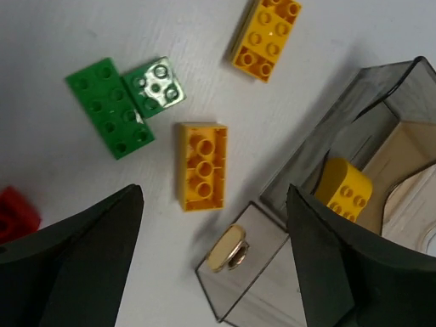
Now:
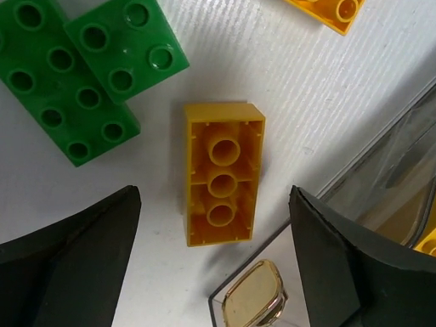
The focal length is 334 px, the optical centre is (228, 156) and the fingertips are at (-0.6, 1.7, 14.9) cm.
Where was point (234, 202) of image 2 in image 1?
[212, 181]
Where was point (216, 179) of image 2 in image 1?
[201, 166]
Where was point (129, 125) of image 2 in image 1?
[151, 133]
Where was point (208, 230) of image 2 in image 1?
[197, 200]
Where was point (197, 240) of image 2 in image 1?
[190, 207]
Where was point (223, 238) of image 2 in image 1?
[206, 206]
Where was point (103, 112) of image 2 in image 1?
[136, 124]
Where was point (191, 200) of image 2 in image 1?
[187, 179]
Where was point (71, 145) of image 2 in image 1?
[117, 144]
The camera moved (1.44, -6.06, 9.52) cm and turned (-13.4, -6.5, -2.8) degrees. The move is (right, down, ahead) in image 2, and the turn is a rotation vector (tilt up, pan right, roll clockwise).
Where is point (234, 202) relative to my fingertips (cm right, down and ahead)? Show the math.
In image 1: (212, 181)
Lens distortion: small
With the camera's turn undone = (212, 181) rotated by (13.4, 6.5, 2.8) degrees = (251, 102)
Shift in y = 102 - 202 = -100 px
Pixels from centre = 102 - 156 = -54 px
Depth = (focal length * move down - pixels from centre * move ahead) / shift = (334 * (-6.06) - (-54) * 9.52) / (-100) = (-2024.04 - (-514.08)) / (-100) = -1509.96 / (-100) = 15.1 cm
Right of the camera = (x - centre x) * depth / focal length = (234 - 228) * 15.1 / 334 = 0.3 cm
Down from the camera = (y - centre y) * depth / focal length = (202 - 156) * 15.1 / 334 = 2.1 cm
From the fingertips = (right, down, depth) - fingertips = (0.3, 2.1, 15.1) - (-0.6, 1.7, 14.9) = (0.9, 0.4, 0.2) cm
Between the fingers? yes
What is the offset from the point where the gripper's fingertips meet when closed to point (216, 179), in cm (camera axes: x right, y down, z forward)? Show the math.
In image 1: (201, 166)
Lens distortion: small
With the camera's turn undone = (201, 166) rotated by (13.4, 6.5, 2.8) degrees = (240, 87)
Shift in y = 87 - 179 = -92 px
Pixels from centre = 87 - 156 = -69 px
Depth = (focal length * move down - pixels from centre * move ahead) / shift = (334 * (-6.06) - (-69) * 9.52) / (-92) = (-2024.04 - (-656.88)) / (-92) = -1367.16 / (-92) = 14.9 cm
Right of the camera = (x - centre x) * depth / focal length = (216 - 228) * 14.9 / 334 = -0.5 cm
Down from the camera = (y - centre y) * depth / focal length = (179 - 156) * 14.9 / 334 = 1.0 cm
From the fingertips = (right, down, depth) - fingertips = (-0.5, 1.0, 14.9) - (-0.6, 1.7, 14.9) = (0.1, -0.7, 0.0) cm
Between the fingers? yes
